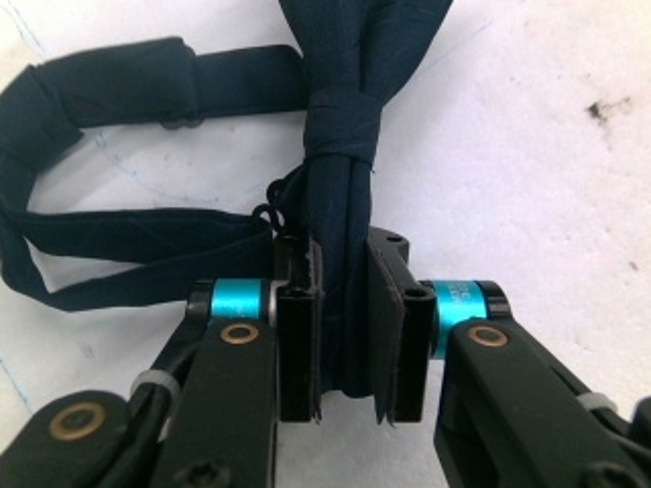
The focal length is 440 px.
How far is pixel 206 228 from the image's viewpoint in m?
0.096

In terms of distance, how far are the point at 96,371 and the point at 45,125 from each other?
2.42 inches

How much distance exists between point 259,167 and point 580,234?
0.089 meters

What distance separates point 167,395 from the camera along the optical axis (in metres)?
0.063

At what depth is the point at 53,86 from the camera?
0.300ft

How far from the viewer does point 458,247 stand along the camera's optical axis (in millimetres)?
121

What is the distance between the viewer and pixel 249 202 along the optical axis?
12.1 cm

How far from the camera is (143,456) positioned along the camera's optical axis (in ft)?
0.172

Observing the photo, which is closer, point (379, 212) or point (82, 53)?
point (82, 53)

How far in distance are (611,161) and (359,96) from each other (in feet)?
0.265

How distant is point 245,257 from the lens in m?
0.096

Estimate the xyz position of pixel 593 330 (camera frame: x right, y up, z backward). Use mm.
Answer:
(68, -22, -118)

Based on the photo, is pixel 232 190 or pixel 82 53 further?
pixel 232 190

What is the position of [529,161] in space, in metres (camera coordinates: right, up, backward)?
(0.057, 0.023, -0.126)

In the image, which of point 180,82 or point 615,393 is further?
point 615,393

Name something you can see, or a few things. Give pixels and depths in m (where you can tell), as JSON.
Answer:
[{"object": "neck strap", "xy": [98, 92], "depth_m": 0.093}, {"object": "bow tie", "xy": [342, 100]}]

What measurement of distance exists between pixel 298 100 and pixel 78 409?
89mm

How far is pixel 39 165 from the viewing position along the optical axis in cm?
11.6
